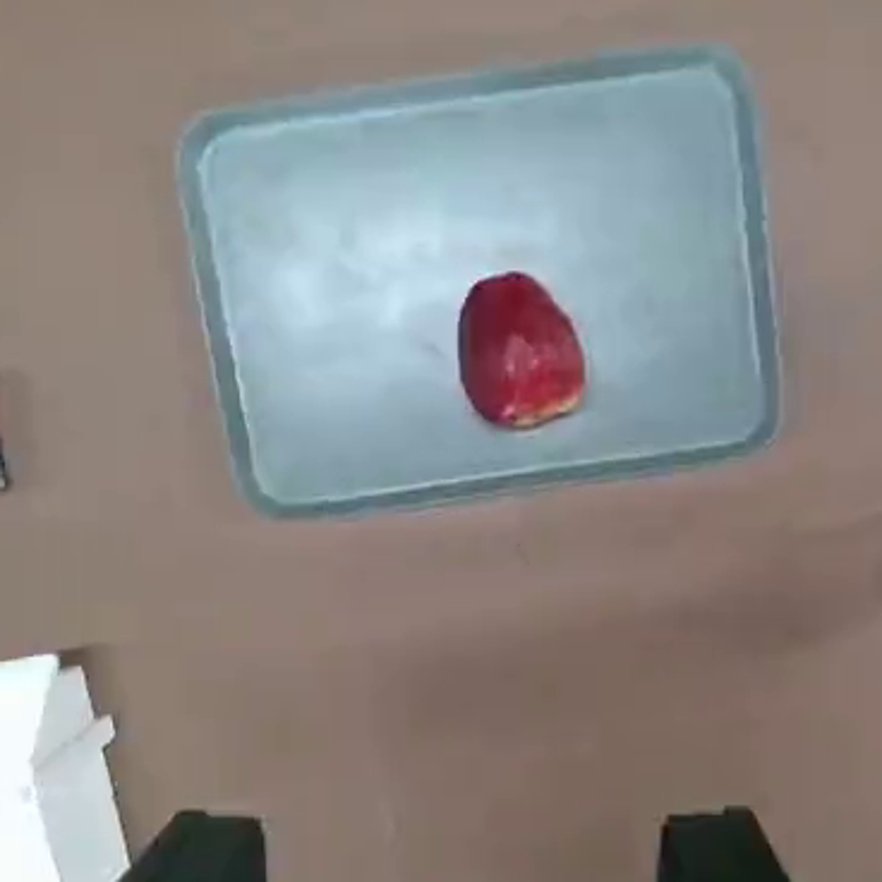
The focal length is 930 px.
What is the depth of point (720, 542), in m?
0.609
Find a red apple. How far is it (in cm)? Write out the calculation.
Pixel: (521, 355)
Edge pixels: (492, 276), (541, 424)
Size in the image = √((541 - 492)² + (424 - 276)²) = 156 px
True size ≈ 8.8 cm
Distance from the camera = focal length × true size / size in the image = 930 × 8.8 / 156 = 52.5 cm
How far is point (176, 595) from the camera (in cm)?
60.4
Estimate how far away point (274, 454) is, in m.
0.589
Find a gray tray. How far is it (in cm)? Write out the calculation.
Pixel: (355, 214)
Edge pixels: (206, 324), (771, 244)
Size in the image = √((771 - 206)² + (324 - 244)²) = 571 px
True size ≈ 35.4 cm
Distance from the camera = focal length × true size / size in the image = 930 × 35.4 / 571 = 57.7 cm
